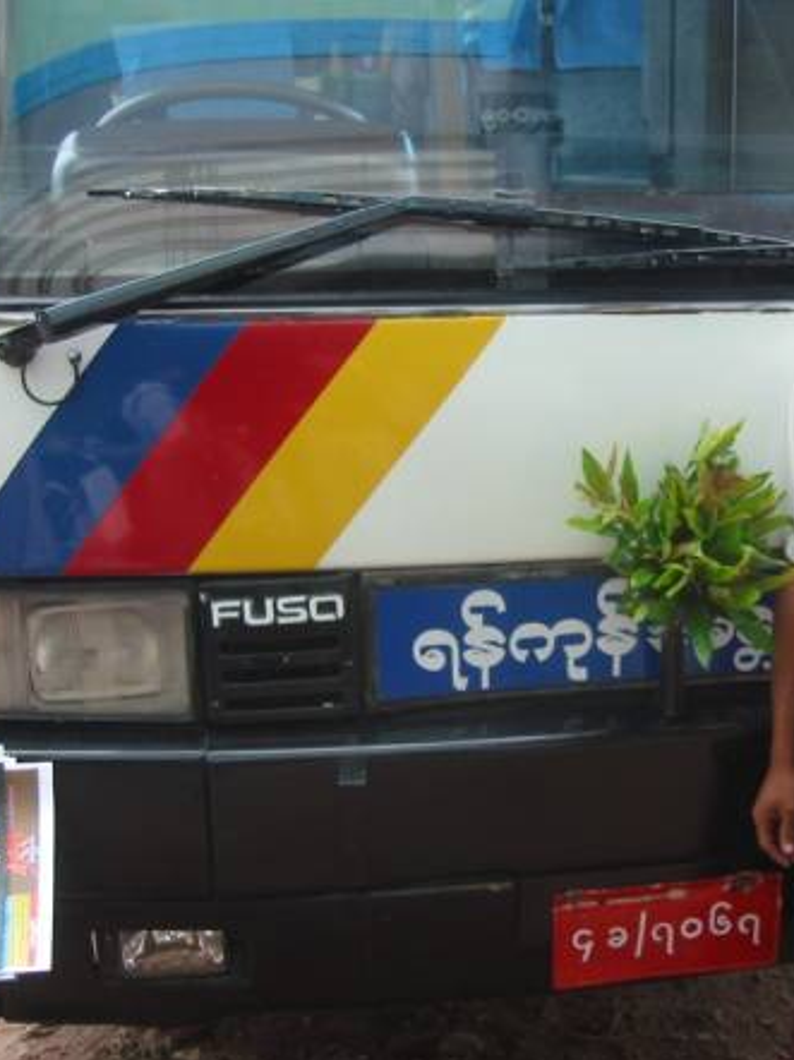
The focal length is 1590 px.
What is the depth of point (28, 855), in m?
2.16
